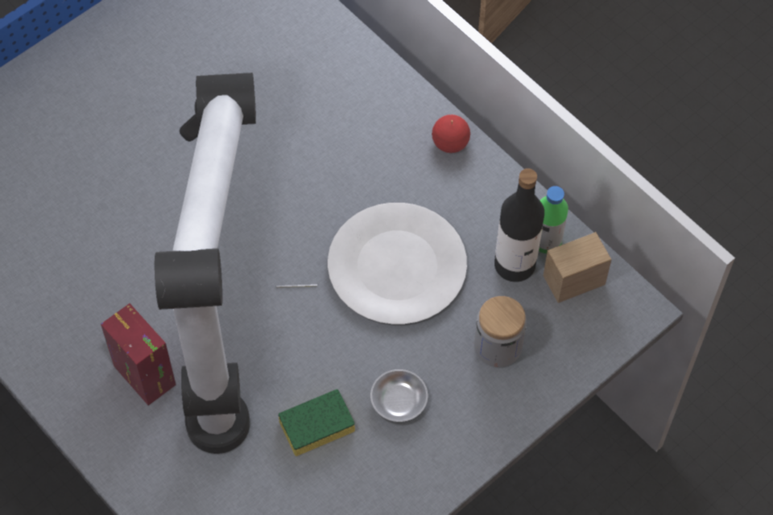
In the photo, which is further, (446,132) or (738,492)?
(738,492)

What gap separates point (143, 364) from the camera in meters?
2.775

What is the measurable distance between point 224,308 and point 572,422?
1032 millimetres

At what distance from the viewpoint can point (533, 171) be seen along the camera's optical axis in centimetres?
278.6

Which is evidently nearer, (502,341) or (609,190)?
(502,341)

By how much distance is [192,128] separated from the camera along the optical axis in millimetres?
2805

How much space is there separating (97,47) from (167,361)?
2.510ft

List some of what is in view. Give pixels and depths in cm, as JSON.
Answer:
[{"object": "bowl", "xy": [398, 395], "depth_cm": 290.9}, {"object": "bottle", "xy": [519, 231], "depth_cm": 286.7}]

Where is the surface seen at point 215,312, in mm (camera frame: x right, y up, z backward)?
(-257, -83, -2506)

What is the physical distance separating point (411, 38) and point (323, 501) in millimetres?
1027

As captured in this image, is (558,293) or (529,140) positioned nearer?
(558,293)

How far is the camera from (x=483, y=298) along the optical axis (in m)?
3.009

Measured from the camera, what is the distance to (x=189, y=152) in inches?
124.34

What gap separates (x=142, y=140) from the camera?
10.403 feet

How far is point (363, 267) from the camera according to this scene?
303.4 cm

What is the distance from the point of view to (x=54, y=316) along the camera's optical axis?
298.6 cm

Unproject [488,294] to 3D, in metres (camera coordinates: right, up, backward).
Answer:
(0.184, -0.066, -3.013)

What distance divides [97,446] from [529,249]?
32.40 inches
